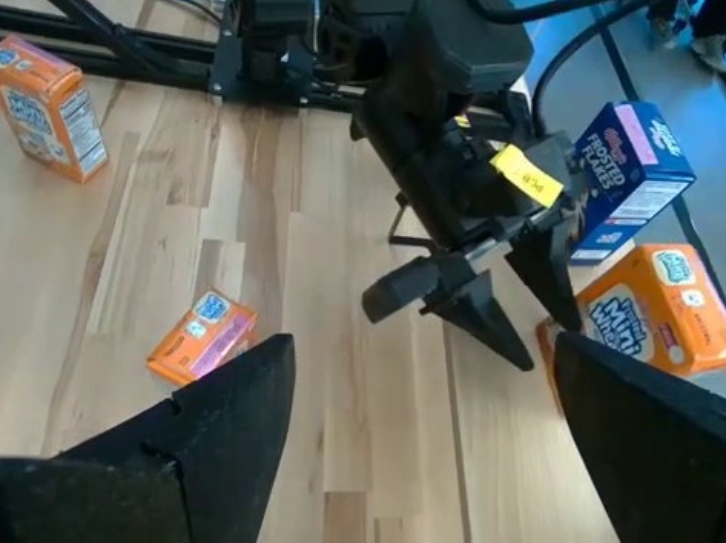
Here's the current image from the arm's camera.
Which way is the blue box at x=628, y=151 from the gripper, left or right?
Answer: Right
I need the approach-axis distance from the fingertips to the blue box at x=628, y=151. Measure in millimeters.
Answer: Approx. 251 millimeters
